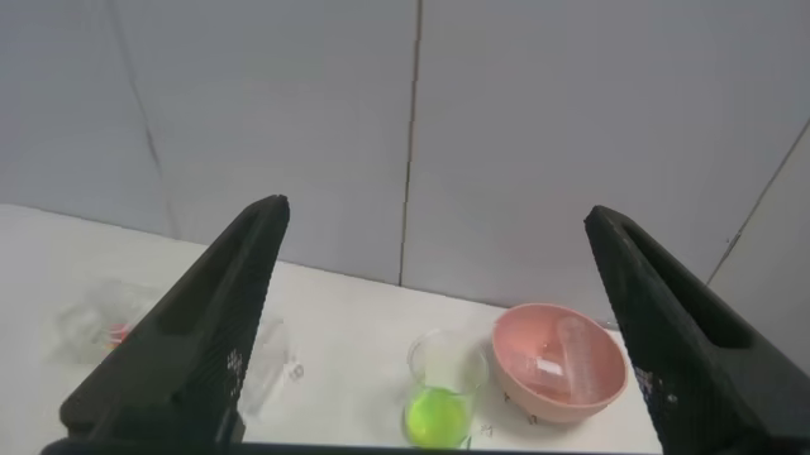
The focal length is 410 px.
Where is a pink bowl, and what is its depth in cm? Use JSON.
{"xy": [524, 333], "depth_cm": 52.4}
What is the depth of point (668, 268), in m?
0.094
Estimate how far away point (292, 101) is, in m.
0.522
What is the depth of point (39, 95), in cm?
60.8
